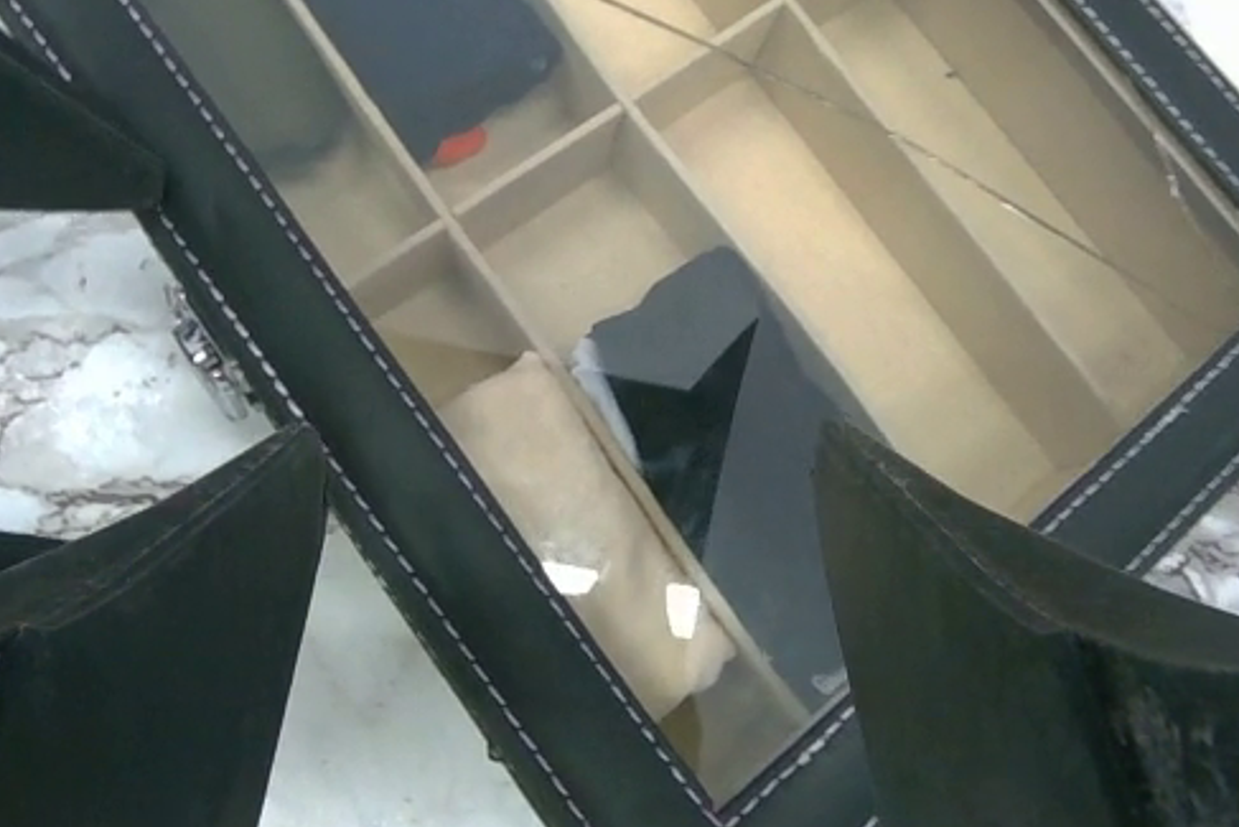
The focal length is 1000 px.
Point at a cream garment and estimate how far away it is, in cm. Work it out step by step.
Location: (530, 444)
Edge pixels: (486, 380), (698, 691)
Apparent span = √((698 − 486)² + (691 − 380)²) = 376 px
Actual span ≈ 9.0 cm
Distance = focal length × actual span / apparent span = 1000 × 9.0 / 376 = 23.9 cm
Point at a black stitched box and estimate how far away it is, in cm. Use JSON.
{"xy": [642, 95], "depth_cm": 27.7}
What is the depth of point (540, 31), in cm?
28.1
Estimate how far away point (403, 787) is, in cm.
27.5
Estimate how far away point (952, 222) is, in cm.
27.9
